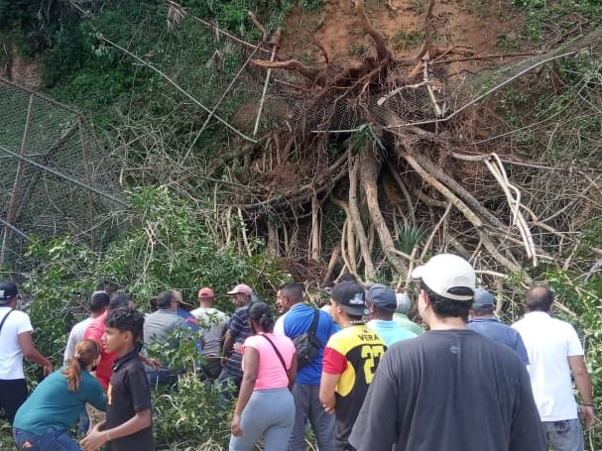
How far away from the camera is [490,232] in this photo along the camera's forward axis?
998 cm

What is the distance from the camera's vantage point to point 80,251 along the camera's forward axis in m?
7.86

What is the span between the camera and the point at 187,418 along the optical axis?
19.2 ft

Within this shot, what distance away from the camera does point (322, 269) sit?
11070 mm

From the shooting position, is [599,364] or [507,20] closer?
[599,364]

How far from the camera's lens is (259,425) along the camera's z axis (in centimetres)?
527

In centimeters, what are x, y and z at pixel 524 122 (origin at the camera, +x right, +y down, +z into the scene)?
(336, -156, 1271)

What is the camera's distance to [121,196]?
9168mm

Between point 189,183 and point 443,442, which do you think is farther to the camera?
point 189,183

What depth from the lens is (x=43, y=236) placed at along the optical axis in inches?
341

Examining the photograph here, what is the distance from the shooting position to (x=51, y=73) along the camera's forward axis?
1543cm

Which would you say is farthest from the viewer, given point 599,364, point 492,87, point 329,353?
point 492,87

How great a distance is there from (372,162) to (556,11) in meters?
4.90

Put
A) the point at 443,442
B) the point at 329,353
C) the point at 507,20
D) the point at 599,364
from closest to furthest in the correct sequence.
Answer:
1. the point at 443,442
2. the point at 329,353
3. the point at 599,364
4. the point at 507,20

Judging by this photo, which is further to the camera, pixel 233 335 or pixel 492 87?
pixel 492 87

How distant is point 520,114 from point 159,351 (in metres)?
8.42

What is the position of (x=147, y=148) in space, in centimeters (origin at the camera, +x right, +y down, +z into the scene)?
(-241, -121, 1303)

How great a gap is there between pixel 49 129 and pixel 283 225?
12.6 feet

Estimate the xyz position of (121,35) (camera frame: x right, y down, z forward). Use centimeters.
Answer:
(-330, -349, 1524)

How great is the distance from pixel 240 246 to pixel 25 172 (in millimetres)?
3043

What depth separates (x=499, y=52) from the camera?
13.9 meters

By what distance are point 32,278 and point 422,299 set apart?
564 centimetres

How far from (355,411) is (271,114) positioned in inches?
351
